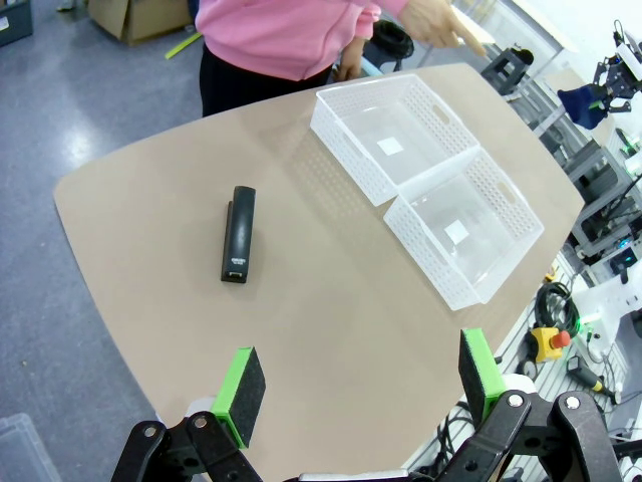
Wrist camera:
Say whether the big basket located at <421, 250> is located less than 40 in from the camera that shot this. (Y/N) Y
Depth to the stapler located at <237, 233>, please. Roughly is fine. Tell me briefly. The estimated depth of the stapler located at <237, 233> from the camera is 17 in.
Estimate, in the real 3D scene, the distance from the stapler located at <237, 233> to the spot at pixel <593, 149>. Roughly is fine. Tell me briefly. Between the stapler located at <237, 233> and the spot at pixel <593, 149>, the distance is 111 in.
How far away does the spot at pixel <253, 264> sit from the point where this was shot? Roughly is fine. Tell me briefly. From the lens, the spot at pixel <253, 264> is about 19 in away.
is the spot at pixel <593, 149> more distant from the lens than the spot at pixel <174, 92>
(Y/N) Y
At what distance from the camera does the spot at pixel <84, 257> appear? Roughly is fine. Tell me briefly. Seen from the camera, the spot at pixel <84, 257> lies at a depth of 16 in.
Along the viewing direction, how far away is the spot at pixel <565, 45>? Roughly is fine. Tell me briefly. The z-distance from the camera to the spot at pixel <565, 45> is 86 in.
